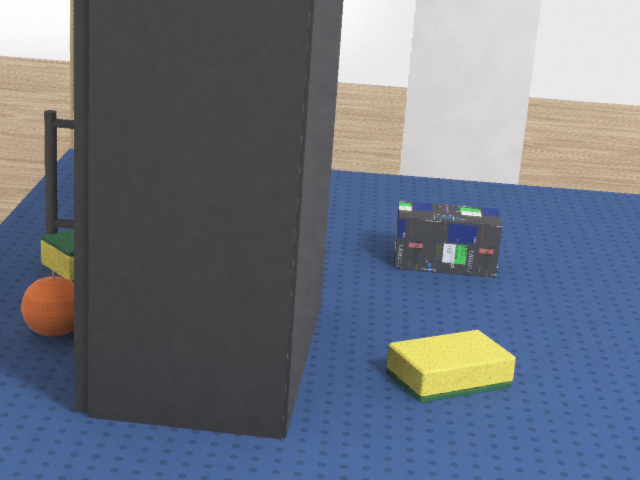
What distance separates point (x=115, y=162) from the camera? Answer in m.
The distance between the lens and point (x=115, y=162) is 1.06 m.

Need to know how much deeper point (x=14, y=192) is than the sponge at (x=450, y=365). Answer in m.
Relative to the camera, point (x=14, y=192) is deeper than the sponge at (x=450, y=365) by 2.82 m.

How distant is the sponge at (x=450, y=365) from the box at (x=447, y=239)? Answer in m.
The vector from the box at (x=447, y=239) to the sponge at (x=450, y=365) has a length of 0.35 m.

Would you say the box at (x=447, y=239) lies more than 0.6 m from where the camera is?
yes

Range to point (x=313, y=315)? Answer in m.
Point (x=313, y=315) appears at a camera distance of 1.33 m.

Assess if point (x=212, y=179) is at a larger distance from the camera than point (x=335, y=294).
no

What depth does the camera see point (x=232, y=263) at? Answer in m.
Along the camera's viewing axis, point (x=232, y=263) is 1.08 m out.

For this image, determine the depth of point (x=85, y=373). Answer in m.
The depth of point (x=85, y=373) is 1.14 m.

